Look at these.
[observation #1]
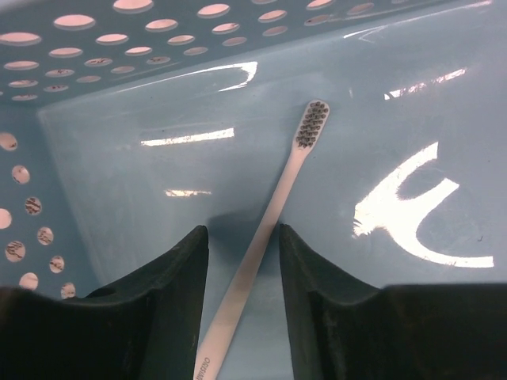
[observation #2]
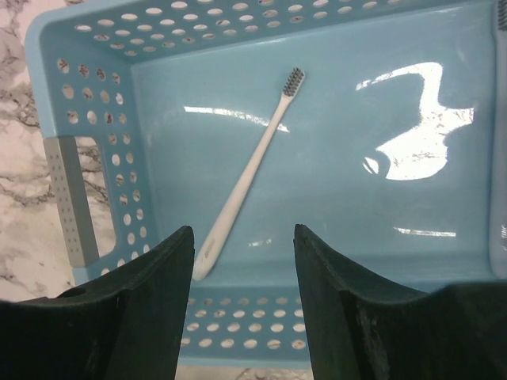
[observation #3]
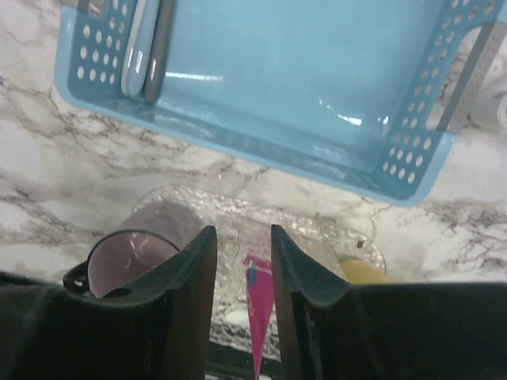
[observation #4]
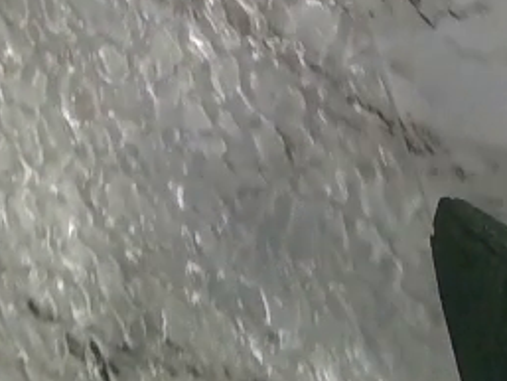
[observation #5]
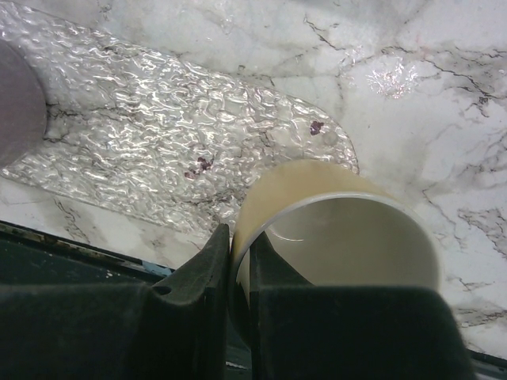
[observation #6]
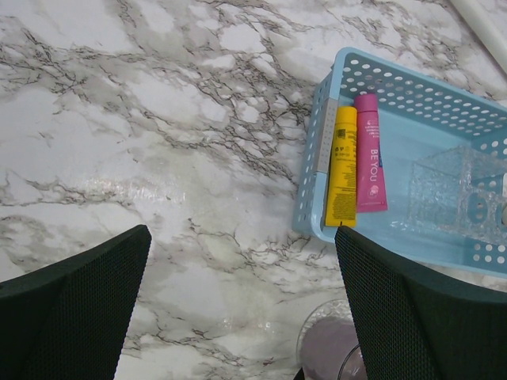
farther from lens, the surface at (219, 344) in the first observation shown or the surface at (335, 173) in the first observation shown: surface at (219, 344) in the first observation shown
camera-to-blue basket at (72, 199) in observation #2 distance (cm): 18.4
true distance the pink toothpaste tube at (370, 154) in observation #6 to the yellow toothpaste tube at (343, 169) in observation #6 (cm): 4.5
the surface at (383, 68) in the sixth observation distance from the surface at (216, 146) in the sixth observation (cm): 21.0
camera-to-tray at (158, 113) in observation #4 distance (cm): 17.9
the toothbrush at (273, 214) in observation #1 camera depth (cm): 15.0
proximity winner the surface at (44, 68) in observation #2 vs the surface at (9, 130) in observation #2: surface at (44, 68) in observation #2
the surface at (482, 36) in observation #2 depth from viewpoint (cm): 20.0
